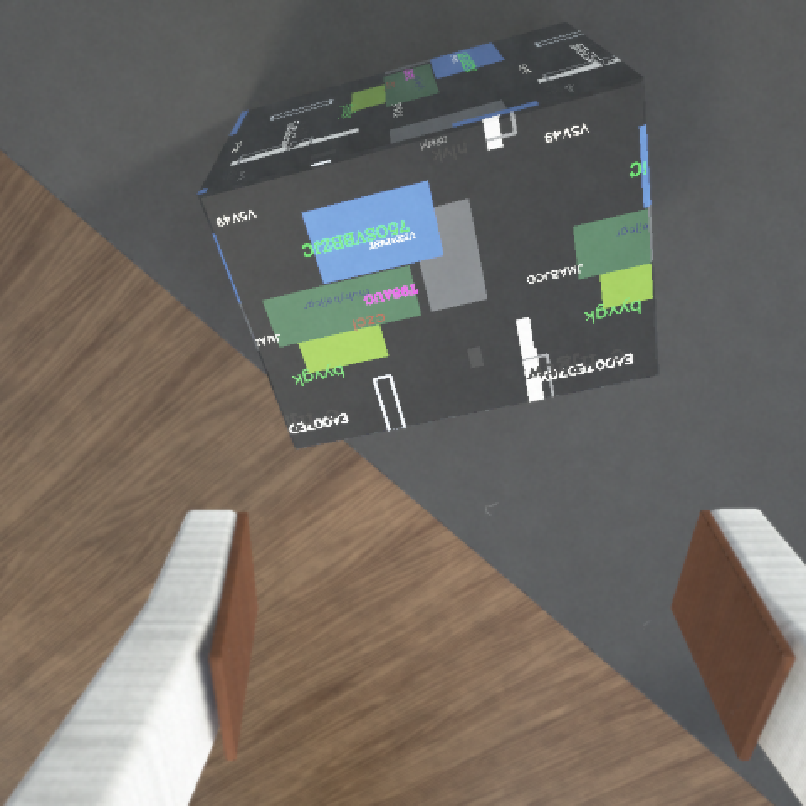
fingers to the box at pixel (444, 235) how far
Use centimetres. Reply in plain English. From the end effector fingertips to the box at pixel (444, 235) it is 9.6 cm.
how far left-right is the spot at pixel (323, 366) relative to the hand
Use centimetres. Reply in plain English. The lateral move that lines the hand up with the spot at pixel (323, 366) is 2.6 cm left.
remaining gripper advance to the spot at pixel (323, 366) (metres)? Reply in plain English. The remaining forward travel before the fingers are even with the spot at pixel (323, 366) is 0.096 m.
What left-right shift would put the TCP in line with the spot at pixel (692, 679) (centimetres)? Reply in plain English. Seen from the wrist camera, the spot at pixel (692, 679) is offset from the fingertips by 16.3 cm right.
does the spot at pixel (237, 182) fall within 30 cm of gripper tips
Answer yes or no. yes
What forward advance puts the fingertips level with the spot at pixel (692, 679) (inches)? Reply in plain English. The along-axis distance from the fingertips to the spot at pixel (692, 679) works out to 7.1 in.
